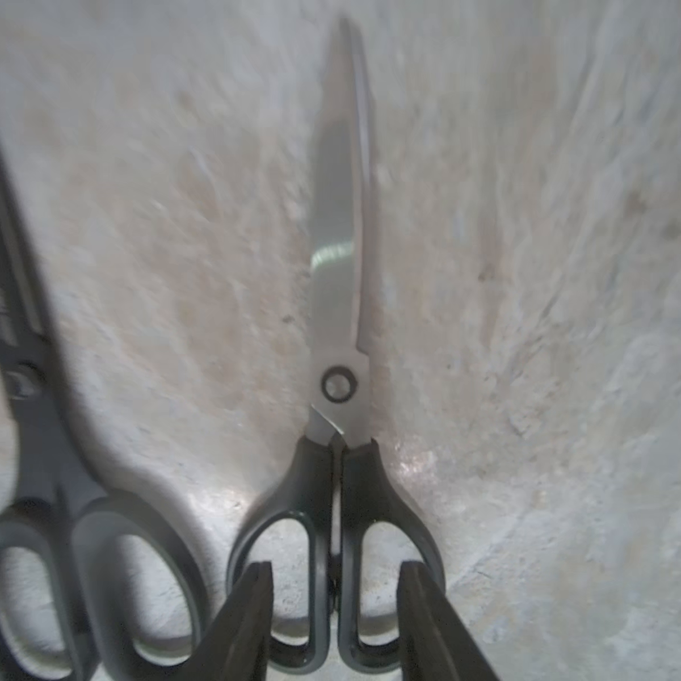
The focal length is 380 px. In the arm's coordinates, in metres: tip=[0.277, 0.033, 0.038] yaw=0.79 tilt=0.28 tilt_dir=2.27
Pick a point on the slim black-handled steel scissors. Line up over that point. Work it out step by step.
Slim black-handled steel scissors: at (341, 214)
Going straight down, the gripper lands at: (334, 537)
Offset right in the picture: about 0.001 m
Offset up in the picture: about 0.084 m
Picture right, in the arm's axes = (cos(yaw), sin(yaw)) = (cos(0.79), sin(0.79)) = (0.704, 0.710)
Picture up, in the arm's axes = (-sin(yaw), cos(yaw)) = (-0.710, 0.704)
Move = offset right * picture right + offset up * picture up = 0.001 * (0.704, 0.710) + 0.084 * (-0.710, 0.704) = (-0.059, 0.060) m
Target = tip + move = (0.277, 0.033) + (-0.059, 0.060) = (0.218, 0.093) m
Distance to move = sqrt((-0.059)^2 + 0.060^2) = 0.084 m
Already lined up (within 0.02 m)? 0.084 >= 0.02, so no
